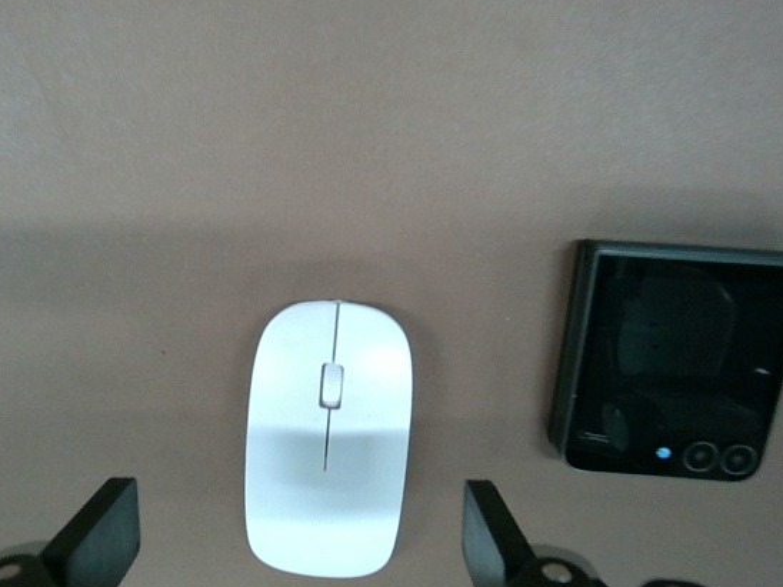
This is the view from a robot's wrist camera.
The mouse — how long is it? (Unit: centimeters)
10.5 cm
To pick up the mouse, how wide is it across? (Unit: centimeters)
5.5 cm
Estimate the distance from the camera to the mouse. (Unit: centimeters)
18.8 cm
